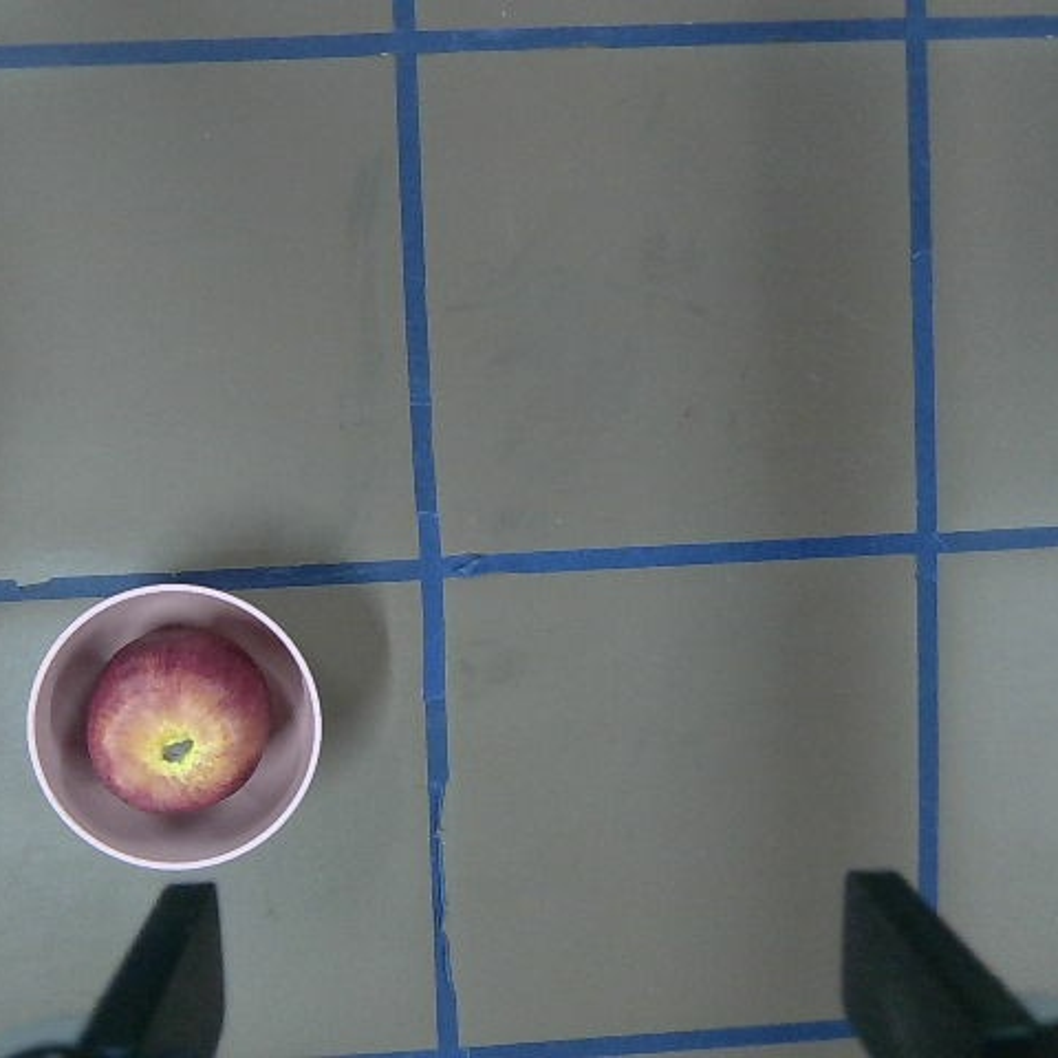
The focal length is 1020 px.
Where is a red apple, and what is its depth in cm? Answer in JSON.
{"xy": [177, 706], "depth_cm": 41.3}
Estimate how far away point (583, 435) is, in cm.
47.9
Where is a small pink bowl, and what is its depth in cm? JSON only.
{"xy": [203, 838], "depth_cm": 44.0}
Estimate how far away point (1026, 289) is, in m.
0.483
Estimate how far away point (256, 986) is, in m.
0.490
